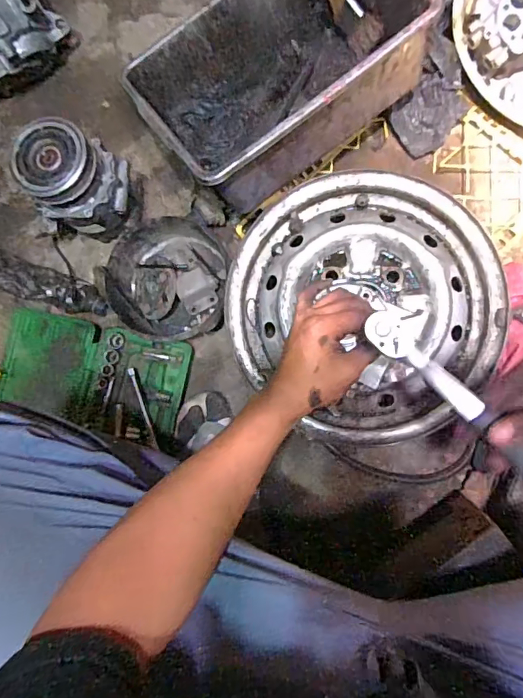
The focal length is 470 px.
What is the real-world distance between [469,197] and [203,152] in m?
0.436

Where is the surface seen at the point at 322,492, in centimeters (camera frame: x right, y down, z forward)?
(9.3, 21.6, 72.3)

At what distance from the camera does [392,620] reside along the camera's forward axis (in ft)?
1.351

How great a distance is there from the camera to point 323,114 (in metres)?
0.625

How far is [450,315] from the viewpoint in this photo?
1.983 feet

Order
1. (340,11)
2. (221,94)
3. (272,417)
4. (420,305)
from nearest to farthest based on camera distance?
(272,417) < (420,305) < (340,11) < (221,94)

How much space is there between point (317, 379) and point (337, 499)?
0.360 meters

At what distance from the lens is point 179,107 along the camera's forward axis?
0.778m

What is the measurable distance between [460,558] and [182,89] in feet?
2.558

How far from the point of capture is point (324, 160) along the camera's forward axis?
771 millimetres

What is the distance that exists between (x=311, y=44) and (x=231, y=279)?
17.51 inches

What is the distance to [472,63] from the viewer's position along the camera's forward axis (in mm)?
707

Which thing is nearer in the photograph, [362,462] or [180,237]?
[362,462]

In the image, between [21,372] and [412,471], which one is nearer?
[412,471]

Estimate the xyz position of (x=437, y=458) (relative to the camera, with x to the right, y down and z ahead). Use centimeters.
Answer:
(26.9, 16.7, 71.9)

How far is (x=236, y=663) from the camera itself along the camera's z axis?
14.90 inches

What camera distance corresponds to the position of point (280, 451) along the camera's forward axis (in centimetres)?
73.9

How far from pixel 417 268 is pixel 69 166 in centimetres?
48.4

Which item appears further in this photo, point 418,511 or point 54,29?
point 54,29

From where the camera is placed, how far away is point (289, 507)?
0.720 meters

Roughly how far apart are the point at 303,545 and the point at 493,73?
0.775m

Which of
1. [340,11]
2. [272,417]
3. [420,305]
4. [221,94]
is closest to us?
[272,417]

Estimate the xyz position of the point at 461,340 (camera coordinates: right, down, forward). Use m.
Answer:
(0.269, -0.012, 0.628)
